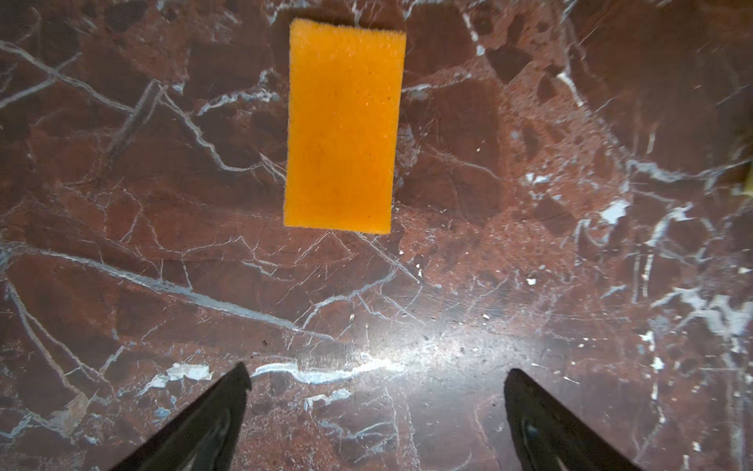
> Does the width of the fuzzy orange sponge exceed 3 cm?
Yes.
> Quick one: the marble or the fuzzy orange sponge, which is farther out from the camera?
marble
